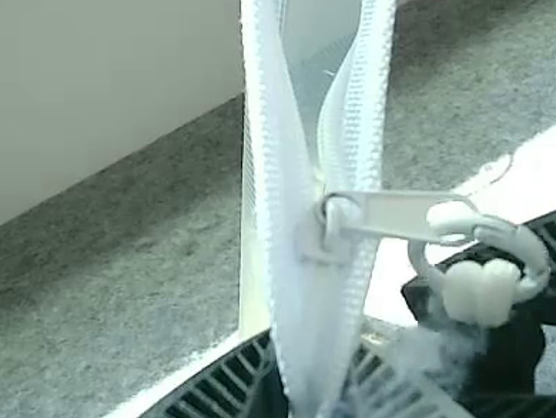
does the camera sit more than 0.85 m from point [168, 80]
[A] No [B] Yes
A
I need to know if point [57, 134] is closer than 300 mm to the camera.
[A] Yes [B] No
B
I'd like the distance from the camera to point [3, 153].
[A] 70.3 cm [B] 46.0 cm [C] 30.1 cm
B
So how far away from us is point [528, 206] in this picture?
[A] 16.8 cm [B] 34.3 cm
B
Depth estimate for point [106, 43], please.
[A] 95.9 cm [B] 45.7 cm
B
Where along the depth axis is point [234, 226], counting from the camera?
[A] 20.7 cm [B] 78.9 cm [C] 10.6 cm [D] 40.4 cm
D
